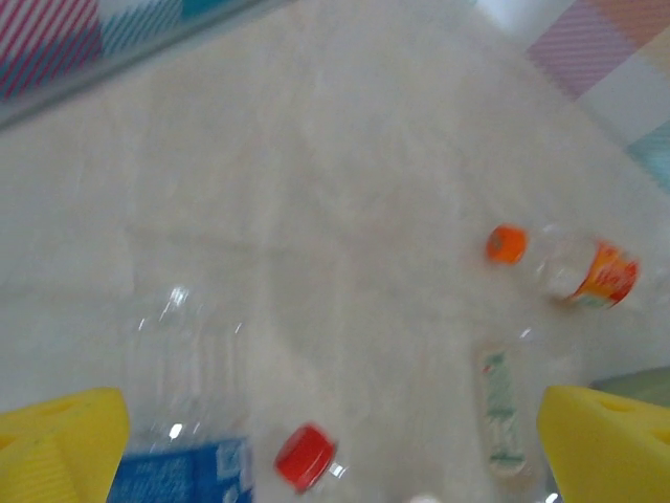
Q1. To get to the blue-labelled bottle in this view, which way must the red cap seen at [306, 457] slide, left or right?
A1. Left.

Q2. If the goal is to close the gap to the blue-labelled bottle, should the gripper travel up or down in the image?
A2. Down.

